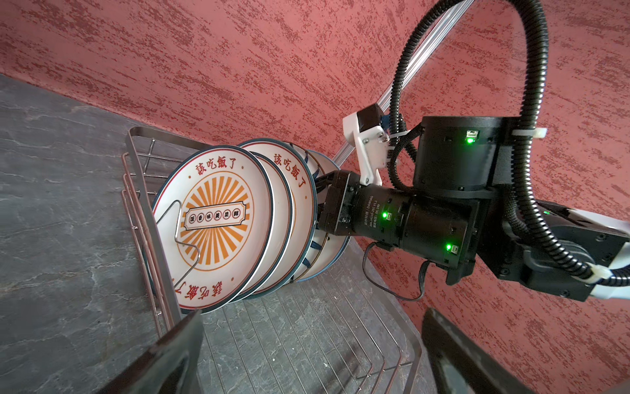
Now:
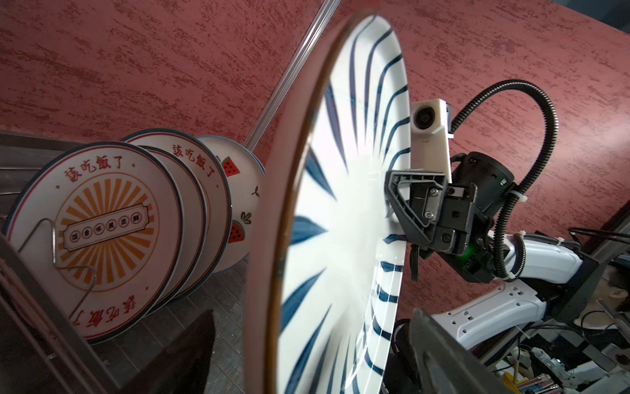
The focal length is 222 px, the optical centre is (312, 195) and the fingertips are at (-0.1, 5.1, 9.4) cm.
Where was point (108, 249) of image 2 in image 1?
[211, 235]
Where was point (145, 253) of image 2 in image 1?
[237, 246]
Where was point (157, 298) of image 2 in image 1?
[240, 291]
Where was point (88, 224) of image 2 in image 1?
[202, 211]
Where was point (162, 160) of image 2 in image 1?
[265, 166]
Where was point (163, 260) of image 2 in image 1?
[249, 256]
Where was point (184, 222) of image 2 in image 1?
[272, 225]
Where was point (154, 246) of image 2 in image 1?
[245, 241]
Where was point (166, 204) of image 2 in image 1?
[260, 206]
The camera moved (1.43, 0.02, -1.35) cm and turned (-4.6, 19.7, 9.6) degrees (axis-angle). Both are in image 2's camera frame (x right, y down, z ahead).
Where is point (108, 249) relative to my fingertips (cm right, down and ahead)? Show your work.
Same point in image 1: (211, 235)
Lens distortion: small
With the camera's turn undone = (211, 235) rotated by (4.6, -19.7, -9.6) degrees = (110, 252)
Parallax in y = 252 − 249 = 3 px, too small to triangulate
Estimated depth ≈ 22.1 cm
Right of the camera ≈ -20.4 cm
Down from the camera ≈ 5.0 cm
From the fingertips = (right, down, depth) − fingertips = (-20.4, 5.0, 22.1) − (-0.1, 5.1, 9.4) = (-20.3, -0.1, 12.7) cm
Between the fingers? no
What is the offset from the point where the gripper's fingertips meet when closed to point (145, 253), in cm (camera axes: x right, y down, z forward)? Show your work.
Same point in image 1: (237, 246)
Lens distortion: small
With the camera's turn undone = (237, 246) rotated by (4.6, -19.7, -9.6) degrees = (150, 256)
Parallax in x = 150 − 145 = 5 px, too small to triangulate
Estimated depth ≈ 22.0 cm
Right of the camera ≈ -16.6 cm
Down from the camera ≈ 5.4 cm
From the fingertips = (right, down, depth) − fingertips = (-16.6, 5.4, 22.0) − (-0.1, 5.1, 9.4) = (-16.5, 0.3, 12.6) cm
Between the fingers? no
